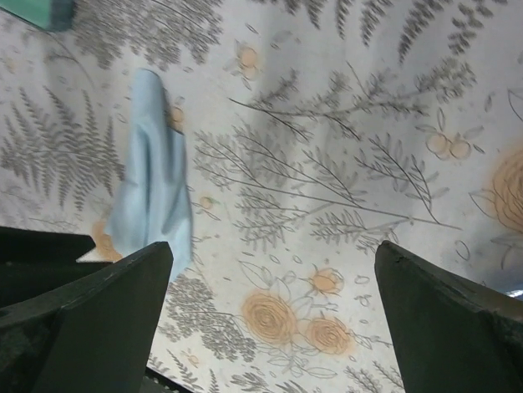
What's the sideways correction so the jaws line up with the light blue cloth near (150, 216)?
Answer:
Left: 8.0 cm
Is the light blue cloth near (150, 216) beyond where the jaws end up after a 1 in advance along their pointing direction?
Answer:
Yes
